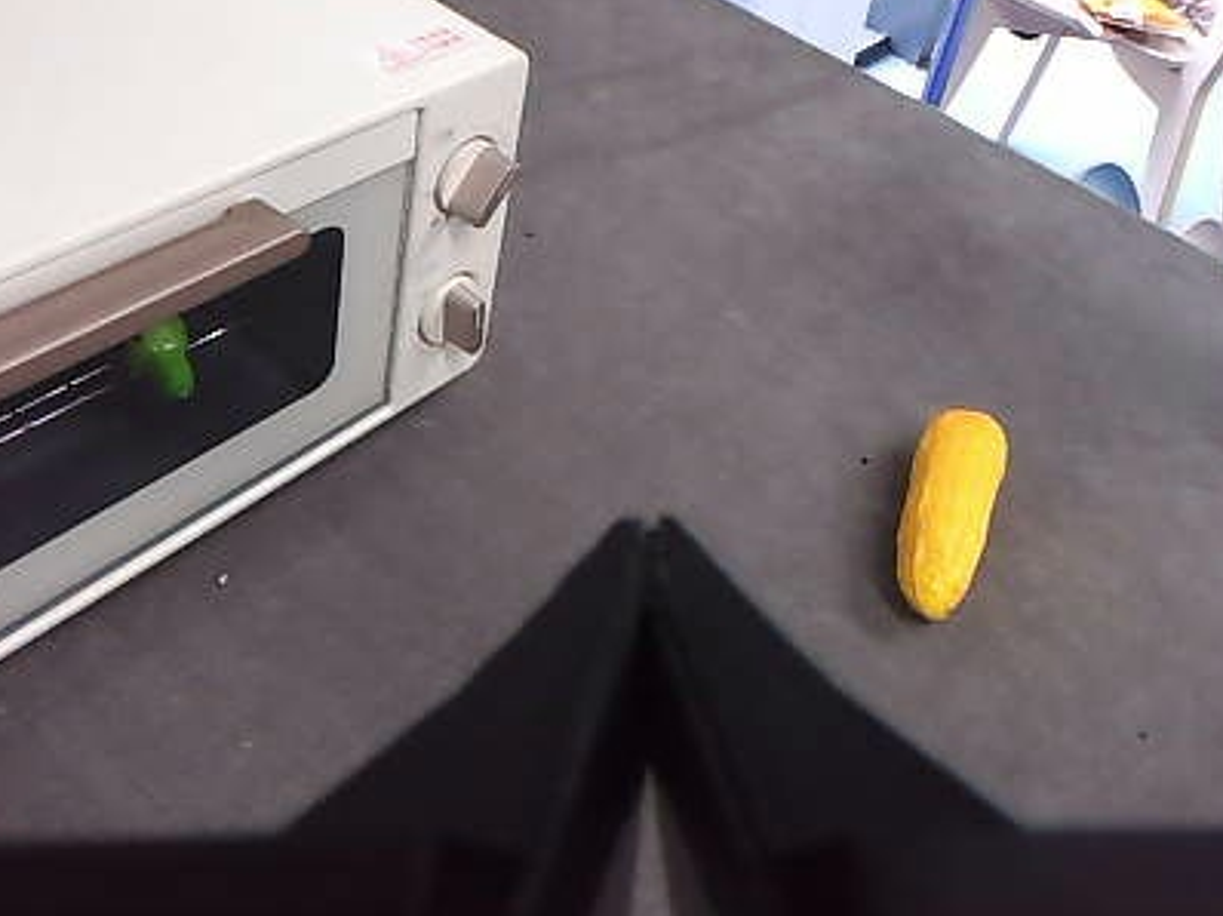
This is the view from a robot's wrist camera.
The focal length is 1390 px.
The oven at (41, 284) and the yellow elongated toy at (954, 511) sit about 42.0 centimetres from each other.
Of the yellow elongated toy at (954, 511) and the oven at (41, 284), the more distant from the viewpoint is the yellow elongated toy.
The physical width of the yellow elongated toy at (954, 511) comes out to 4.3 centimetres.
